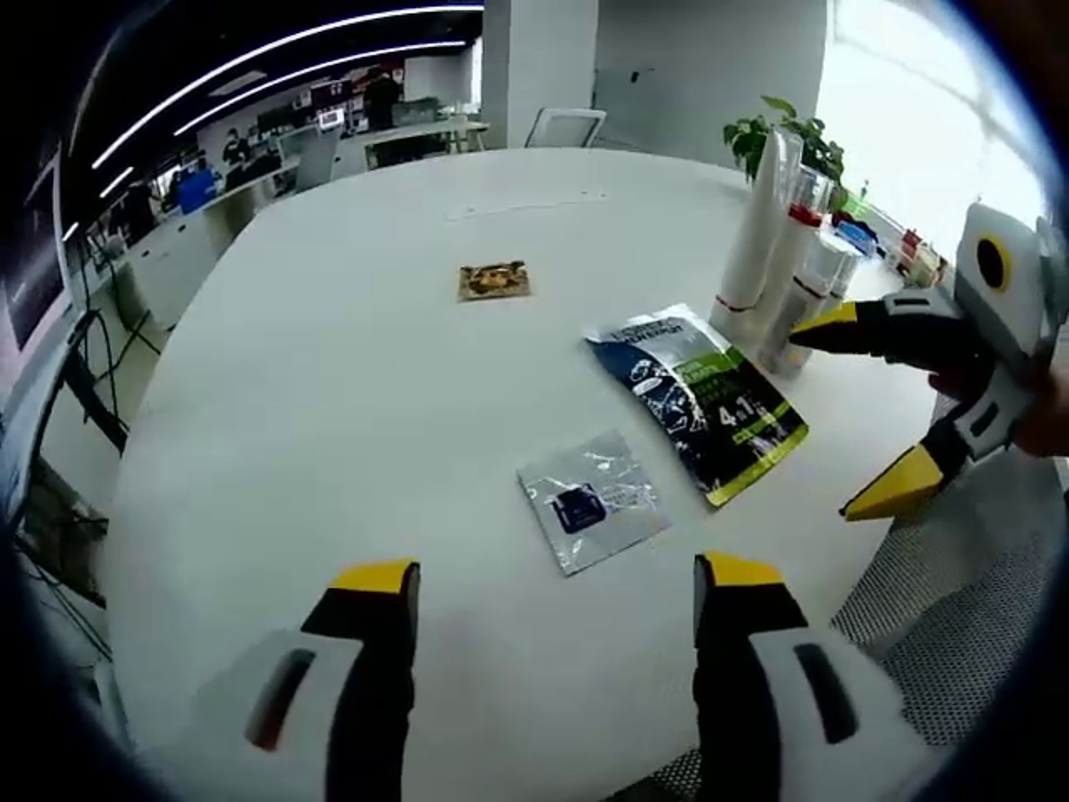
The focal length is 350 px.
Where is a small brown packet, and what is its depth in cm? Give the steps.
Location: (491, 281)
Edges: (460, 285), (528, 277)
Size in pixels = √((528 − 460)² + (285 − 277)²) = 68 px
Physical size ≈ 6.5 cm
Distance = focal length × physical size ÷ size in pixels = 350 × 6.5 ÷ 68 = 33.5 cm
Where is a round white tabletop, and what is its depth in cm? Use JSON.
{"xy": [334, 385], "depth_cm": 22.5}
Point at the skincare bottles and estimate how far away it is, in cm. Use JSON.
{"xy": [782, 251], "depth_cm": 21.9}
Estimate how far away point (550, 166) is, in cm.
70.2
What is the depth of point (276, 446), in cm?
18.7
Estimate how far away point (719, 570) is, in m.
0.084
